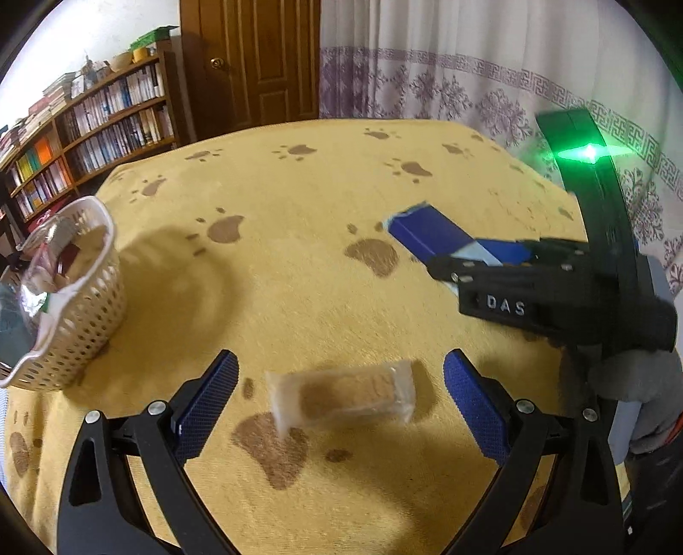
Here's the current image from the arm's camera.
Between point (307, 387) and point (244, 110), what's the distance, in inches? Close to 66.1 in.
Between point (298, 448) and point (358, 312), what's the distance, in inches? Close to 3.8 in.
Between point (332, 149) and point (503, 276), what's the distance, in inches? Close to 12.7 in.
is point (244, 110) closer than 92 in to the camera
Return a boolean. true
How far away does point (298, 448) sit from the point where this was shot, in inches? 4.6 in from the camera.
